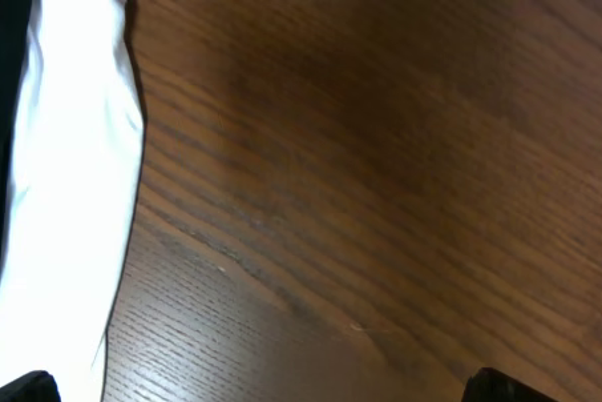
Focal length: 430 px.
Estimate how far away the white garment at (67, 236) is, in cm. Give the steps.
Physical size ≈ 5.8 cm
Edges: (8, 228), (125, 245)
Apparent size = √((125 - 8)² + (245 - 228)²) = 118 px
Depth = focal length × physical size / apparent size = 430 × 5.8 / 118 = 21.1 cm
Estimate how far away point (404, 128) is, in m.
0.22
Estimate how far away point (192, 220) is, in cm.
22.6
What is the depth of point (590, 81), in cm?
22.3
